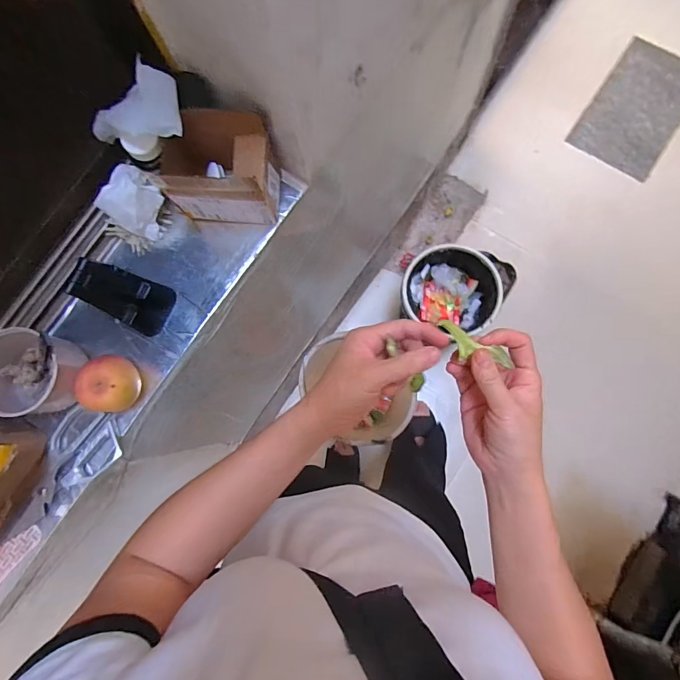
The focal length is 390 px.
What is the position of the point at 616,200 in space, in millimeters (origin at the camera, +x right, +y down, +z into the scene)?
(988, -495, 1419)

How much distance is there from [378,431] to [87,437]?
2.805 feet

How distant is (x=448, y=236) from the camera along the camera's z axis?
1365mm

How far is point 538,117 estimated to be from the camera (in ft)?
4.68

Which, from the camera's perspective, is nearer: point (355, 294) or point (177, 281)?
point (177, 281)

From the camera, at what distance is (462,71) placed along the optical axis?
94.1 centimetres

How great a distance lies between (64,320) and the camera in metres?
0.56

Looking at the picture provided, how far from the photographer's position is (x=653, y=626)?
109.0 centimetres

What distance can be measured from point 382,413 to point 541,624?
3.080ft

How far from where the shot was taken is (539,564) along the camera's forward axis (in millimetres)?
312

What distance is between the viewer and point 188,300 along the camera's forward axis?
56.3cm

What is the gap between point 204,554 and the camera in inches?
12.25

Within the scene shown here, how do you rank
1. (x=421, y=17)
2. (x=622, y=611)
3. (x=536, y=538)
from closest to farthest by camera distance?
(x=536, y=538) → (x=421, y=17) → (x=622, y=611)

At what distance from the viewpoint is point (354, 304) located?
1.32 metres

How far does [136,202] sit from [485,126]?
4.377ft

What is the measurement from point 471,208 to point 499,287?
0.45m

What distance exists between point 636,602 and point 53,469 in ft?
5.01

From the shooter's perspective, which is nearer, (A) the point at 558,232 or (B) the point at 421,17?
(B) the point at 421,17

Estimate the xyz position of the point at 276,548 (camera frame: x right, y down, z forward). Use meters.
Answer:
(-0.064, 0.207, 0.380)

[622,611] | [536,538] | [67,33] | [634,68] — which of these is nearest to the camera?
[536,538]

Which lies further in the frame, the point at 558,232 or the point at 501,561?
the point at 558,232

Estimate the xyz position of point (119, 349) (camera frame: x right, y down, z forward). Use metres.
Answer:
(-0.304, 0.014, 0.540)

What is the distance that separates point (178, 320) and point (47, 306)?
0.605 ft
